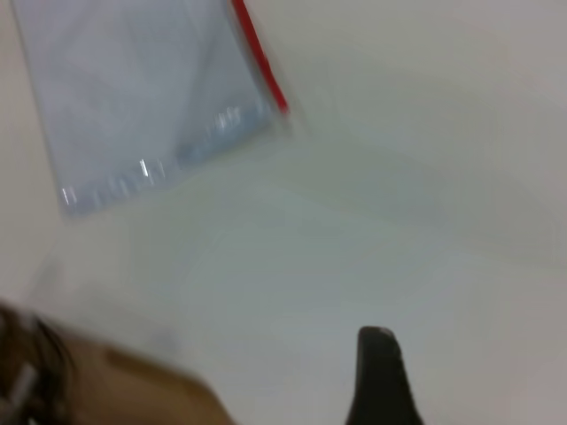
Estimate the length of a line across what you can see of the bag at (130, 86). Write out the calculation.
Actual size ≈ 23.7 cm
Opposite edges: (38, 109), (262, 54)
Size in pixels = √((262 − 38)² + (109 − 54)²) = 231 px
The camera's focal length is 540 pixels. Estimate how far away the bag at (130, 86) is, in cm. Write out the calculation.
Depth = focal length × actual size ÷ size in pixels = 540 × 23.7 ÷ 231 = 55.4 cm
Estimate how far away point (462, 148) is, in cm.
49.3
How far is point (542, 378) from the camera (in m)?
0.418
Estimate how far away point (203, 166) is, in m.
0.515
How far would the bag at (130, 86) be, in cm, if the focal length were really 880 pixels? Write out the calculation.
Depth = focal length × actual size ÷ size in pixels = 880 × 23.7 ÷ 231 = 90.3 cm
